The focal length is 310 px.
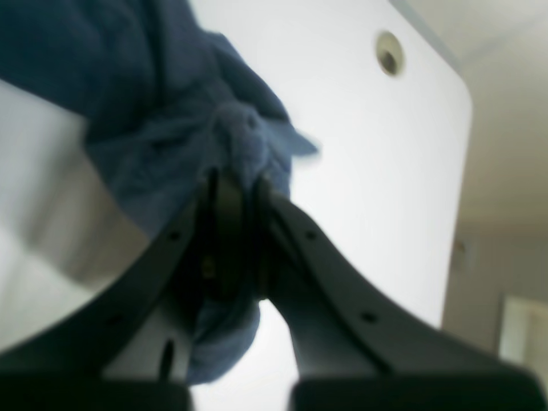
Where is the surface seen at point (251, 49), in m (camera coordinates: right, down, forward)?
(-0.024, -0.163, 0.326)

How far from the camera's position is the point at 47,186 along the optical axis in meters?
0.219

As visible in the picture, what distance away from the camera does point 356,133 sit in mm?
406

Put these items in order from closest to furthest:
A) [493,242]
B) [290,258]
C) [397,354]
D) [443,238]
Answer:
[397,354]
[290,258]
[443,238]
[493,242]

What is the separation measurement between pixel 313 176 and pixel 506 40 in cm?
47.8

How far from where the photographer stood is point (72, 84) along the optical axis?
0.721 feet

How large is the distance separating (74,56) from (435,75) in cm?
51.2

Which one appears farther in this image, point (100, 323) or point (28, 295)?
point (28, 295)

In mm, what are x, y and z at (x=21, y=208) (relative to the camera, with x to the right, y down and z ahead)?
(-182, 2, 209)

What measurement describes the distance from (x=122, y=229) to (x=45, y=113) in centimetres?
10.6

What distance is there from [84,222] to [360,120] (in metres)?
0.336

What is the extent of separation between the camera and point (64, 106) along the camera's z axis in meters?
0.226

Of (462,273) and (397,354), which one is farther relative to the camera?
(462,273)

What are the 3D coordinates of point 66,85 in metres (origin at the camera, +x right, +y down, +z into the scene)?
(-0.155, -0.090, 0.219)

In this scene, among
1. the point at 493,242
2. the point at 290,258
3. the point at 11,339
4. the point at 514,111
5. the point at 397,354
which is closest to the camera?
the point at 397,354

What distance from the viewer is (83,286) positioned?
228mm

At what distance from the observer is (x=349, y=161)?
395 millimetres

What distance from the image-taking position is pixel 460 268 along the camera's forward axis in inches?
58.24

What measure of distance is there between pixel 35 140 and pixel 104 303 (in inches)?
8.87

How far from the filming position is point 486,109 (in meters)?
0.742

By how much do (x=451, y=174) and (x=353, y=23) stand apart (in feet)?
0.911

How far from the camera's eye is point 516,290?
1.324 m

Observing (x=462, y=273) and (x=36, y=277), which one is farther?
(x=462, y=273)
